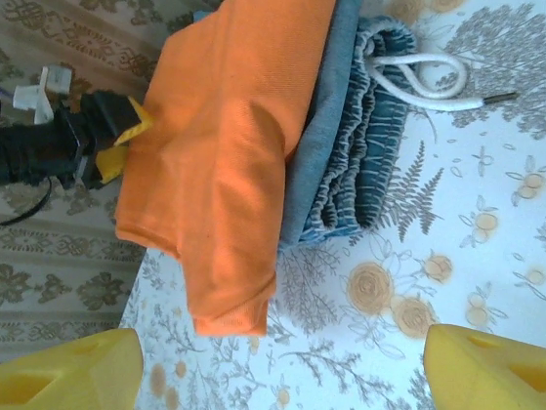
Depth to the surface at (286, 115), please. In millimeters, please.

Approximately 257 mm.

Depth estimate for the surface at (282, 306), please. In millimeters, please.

Looks like 359 mm.

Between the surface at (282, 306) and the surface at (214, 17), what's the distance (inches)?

Straight line: 12.3 in.

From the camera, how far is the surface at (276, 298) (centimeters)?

Approximately 36.6 cm.

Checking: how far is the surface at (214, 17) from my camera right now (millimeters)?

It's about 409 mm away.

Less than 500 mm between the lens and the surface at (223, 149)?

yes

